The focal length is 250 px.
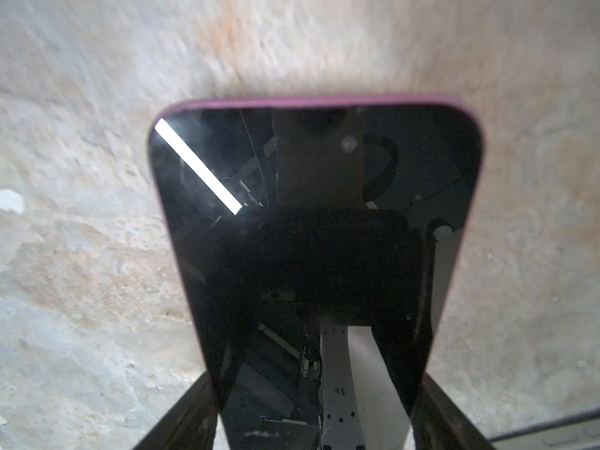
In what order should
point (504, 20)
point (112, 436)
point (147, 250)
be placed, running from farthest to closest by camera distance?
point (112, 436), point (147, 250), point (504, 20)

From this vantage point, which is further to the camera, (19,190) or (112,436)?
(112,436)

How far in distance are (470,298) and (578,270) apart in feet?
0.10

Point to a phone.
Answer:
[311, 175]

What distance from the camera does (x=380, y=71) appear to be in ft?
0.19

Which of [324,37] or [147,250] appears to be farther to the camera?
[147,250]

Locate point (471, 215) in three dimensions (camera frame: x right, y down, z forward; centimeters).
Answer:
(4.6, -0.2, 6.7)

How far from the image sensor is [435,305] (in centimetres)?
7.7

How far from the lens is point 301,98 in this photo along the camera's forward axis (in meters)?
0.06

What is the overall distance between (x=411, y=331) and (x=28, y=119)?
0.390 feet

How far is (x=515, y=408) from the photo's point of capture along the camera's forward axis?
0.09 meters

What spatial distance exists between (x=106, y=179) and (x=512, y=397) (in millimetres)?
154

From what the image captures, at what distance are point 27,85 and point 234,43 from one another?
0.05m

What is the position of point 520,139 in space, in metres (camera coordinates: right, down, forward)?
(0.053, -0.019, 0.060)

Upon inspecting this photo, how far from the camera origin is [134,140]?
0.07m

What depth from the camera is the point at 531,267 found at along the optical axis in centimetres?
7.1

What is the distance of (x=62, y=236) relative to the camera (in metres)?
0.08

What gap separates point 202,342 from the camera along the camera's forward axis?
0.09 meters
